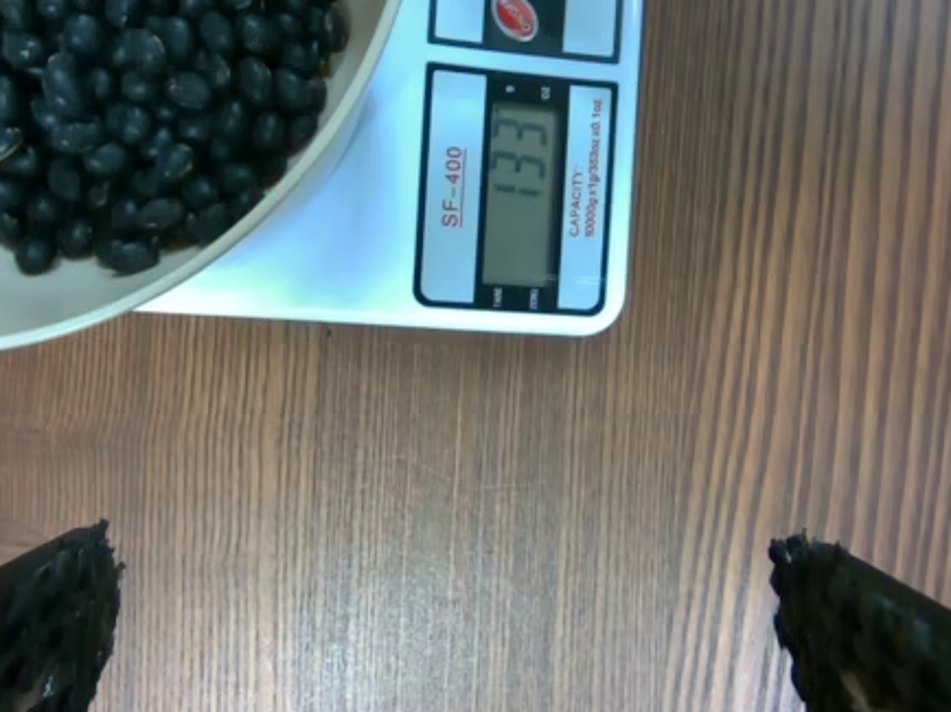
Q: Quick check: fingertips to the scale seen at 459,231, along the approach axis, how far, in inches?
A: 4.7 inches.
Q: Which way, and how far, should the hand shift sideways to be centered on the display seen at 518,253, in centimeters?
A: Right 1.6 centimeters.
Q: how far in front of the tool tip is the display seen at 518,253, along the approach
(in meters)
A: 0.120 meters.
